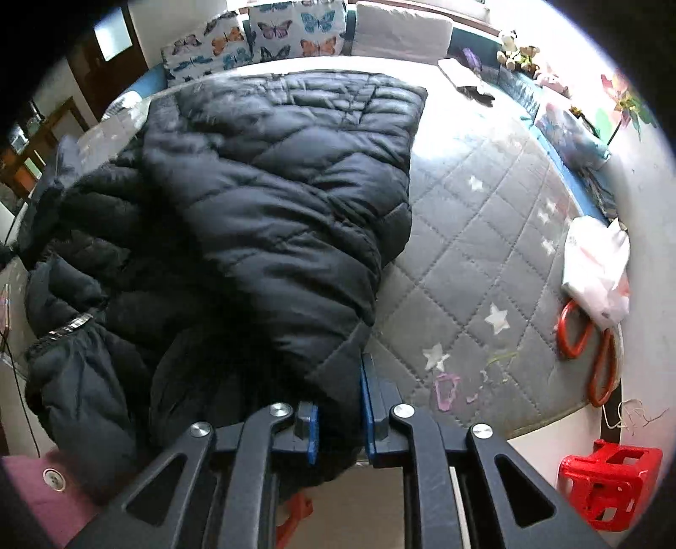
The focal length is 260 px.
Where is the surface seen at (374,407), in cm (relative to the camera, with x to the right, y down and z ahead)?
(1.1, 3.6, 7.5)

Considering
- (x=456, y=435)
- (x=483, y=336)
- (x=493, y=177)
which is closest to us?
(x=456, y=435)

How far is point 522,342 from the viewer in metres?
0.17

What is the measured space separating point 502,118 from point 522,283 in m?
0.30

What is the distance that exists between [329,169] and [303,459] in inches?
5.45

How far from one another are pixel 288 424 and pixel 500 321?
0.569ft

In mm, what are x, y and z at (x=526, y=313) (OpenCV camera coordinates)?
(154, 18, 175)

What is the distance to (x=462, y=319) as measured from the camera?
0.572 feet

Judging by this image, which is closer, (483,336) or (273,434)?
(273,434)

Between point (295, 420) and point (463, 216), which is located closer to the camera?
point (295, 420)

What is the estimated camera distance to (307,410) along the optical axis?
7.7cm

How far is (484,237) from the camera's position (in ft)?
0.66

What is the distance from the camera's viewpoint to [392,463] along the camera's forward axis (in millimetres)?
63

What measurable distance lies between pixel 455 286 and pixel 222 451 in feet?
0.60

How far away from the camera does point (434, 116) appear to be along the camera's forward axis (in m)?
0.26

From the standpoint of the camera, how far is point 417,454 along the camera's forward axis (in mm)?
55

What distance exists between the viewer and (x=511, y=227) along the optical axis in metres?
0.21
